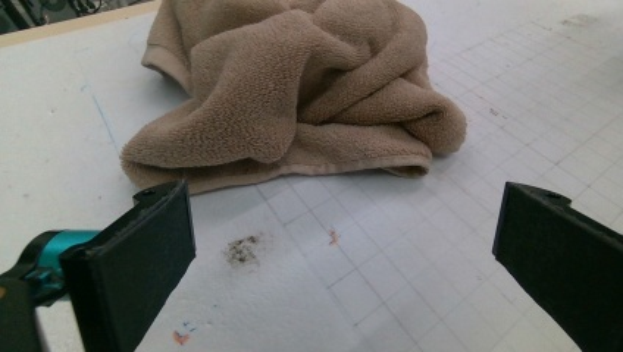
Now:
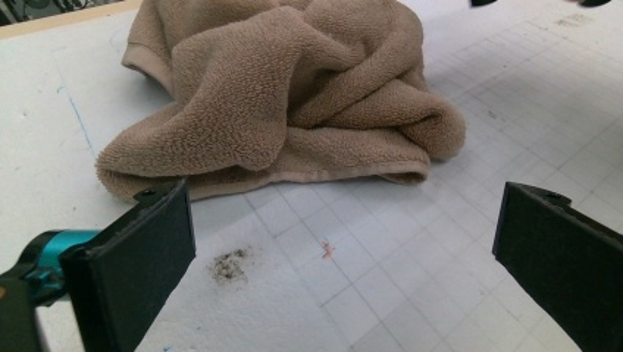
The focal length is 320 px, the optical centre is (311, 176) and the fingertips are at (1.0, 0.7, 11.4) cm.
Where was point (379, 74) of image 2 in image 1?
[384, 72]
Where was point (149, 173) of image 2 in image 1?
[169, 164]
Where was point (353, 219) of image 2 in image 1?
[358, 209]
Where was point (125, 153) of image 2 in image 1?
[148, 145]
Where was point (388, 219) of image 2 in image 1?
[391, 209]
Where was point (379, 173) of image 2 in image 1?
[383, 166]
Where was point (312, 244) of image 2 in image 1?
[319, 232]
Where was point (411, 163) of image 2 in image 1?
[413, 157]
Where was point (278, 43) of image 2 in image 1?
[289, 44]
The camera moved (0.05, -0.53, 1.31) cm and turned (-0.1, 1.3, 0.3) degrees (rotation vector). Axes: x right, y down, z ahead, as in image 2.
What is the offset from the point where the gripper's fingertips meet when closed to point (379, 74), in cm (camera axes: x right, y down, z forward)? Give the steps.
Match in image 1: (384, 72)
Lens distortion: small
Corrected for the turn = (384, 72) rotated by (0.1, -1.3, -0.3) degrees = (376, 72)
Parallax in x = 376 − 379 = -3 px, too small to triangulate
Estimated depth ≈ 20.6 cm
Right of the camera = (x − centre x) × depth / focal length = (379 − 311) × 20.6 / 320 = 4.4 cm
Down from the camera = (y − centre y) × depth / focal length = (74 − 176) × 20.6 / 320 = -6.6 cm
Offset = (right, down, depth) − fingertips = (4.4, -6.6, 20.6) − (1.0, 0.7, 11.4) = (3.4, -7.3, 9.2) cm
If I closed now, would that point be between the fingertips? no
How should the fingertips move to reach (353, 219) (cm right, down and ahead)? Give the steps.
Match in image 1: (358, 209)
Lens distortion: small
Corrected for the turn = (358, 209) rotated by (0.1, -1.3, -0.3) degrees = (351, 208)
Parallax in y = 208 − 219 = -11 px
Pixels from centre = 208 − 176 = 32 px
Depth = (focal length × move down − pixels from centre × move ahead) / parallax = (320 × (-0.53) − 32 × 1.31) / (-11) = (-169.6 − 41.92) / (-11) = -211.52 / (-11) = 19.2 cm
Right of the camera = (x − centre x) × depth / focal length = (353 − 311) × 19.2 / 320 = 2.5 cm
Down from the camera = (y − centre y) × depth / focal length = (219 − 176) × 19.2 / 320 = 2.6 cm
Offset = (right, down, depth) − fingertips = (2.5, 2.6, 19.2) − (1.0, 0.7, 11.4) = (1.5, 1.9, 7.8) cm
If I closed now, would that point be between the fingertips? no
